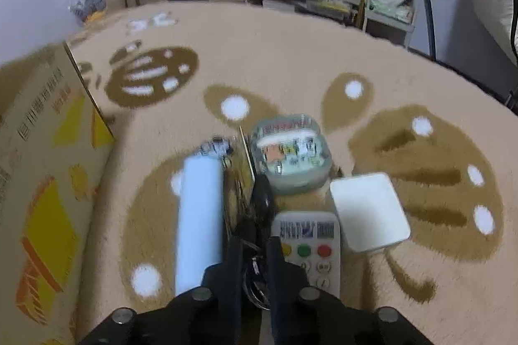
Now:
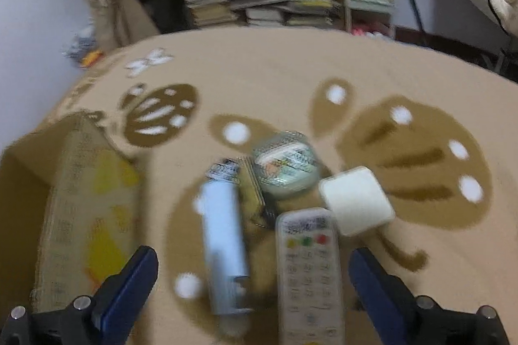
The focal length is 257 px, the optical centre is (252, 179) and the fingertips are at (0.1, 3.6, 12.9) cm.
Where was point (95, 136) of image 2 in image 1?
[68, 76]
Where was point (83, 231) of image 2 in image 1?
[26, 189]
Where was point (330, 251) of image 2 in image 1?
[330, 266]
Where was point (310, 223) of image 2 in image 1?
[310, 229]
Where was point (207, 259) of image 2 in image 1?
[175, 252]
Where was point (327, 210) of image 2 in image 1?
[334, 216]
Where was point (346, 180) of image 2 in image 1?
[360, 185]
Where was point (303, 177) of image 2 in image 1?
[310, 170]
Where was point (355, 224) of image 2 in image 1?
[365, 238]
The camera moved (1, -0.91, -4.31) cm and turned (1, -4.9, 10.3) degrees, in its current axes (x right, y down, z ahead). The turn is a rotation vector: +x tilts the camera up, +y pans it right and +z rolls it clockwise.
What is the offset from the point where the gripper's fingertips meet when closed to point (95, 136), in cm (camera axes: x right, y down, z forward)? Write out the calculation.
In image 1: (68, 76)
Lens distortion: too large to triangulate
Estimated depth ≈ 18.9 cm
Right of the camera ≈ -13.5 cm
Down from the camera ≈ -3.6 cm
Offset = (right, down, depth) - fingertips = (-13.5, -3.6, 18.9) - (0.1, 3.6, 12.9) = (-13.6, -7.2, 6.0) cm
Would closing now pinch that exact spot? no
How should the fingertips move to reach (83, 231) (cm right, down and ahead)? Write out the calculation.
In image 1: (26, 189)
Lens distortion: too large to triangulate
Estimated depth ≈ 15.4 cm
Right of the camera ≈ -12.2 cm
Down from the camera ≈ 3.8 cm
Offset = (right, down, depth) - fingertips = (-12.2, 3.8, 15.4) - (0.1, 3.6, 12.9) = (-12.3, 0.2, 2.5) cm
Would closing now pinch that exact spot? no
